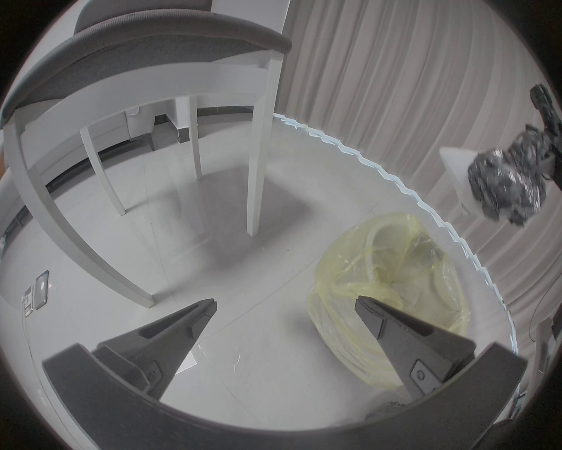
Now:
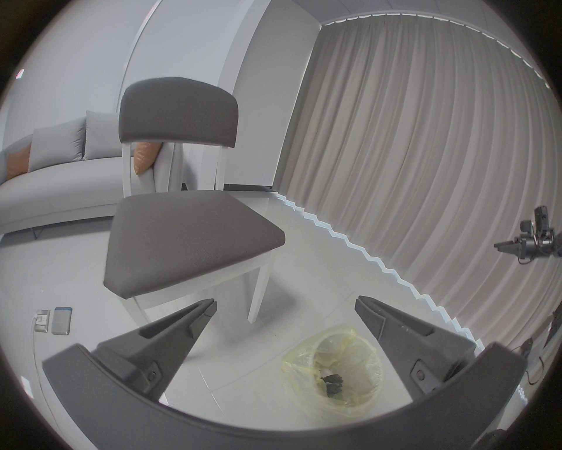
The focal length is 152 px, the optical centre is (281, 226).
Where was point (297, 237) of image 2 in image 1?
[303, 152]
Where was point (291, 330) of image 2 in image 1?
[308, 243]
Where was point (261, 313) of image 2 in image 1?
[266, 223]
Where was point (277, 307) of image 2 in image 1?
[286, 216]
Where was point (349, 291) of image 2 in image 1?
[371, 202]
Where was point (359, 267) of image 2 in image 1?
[377, 183]
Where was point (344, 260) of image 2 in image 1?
[360, 174]
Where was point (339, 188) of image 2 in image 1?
[348, 97]
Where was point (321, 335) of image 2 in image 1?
[371, 223]
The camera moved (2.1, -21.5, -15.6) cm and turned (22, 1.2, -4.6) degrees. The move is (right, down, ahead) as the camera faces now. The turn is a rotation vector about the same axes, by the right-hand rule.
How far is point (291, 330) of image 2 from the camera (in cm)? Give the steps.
In image 1: (308, 243)
Lens distortion: too large to triangulate
Depth by eye ≈ 56.9 cm
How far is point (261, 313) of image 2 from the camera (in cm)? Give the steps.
In image 1: (266, 223)
Lens distortion: too large to triangulate
Depth by eye ≈ 61.2 cm
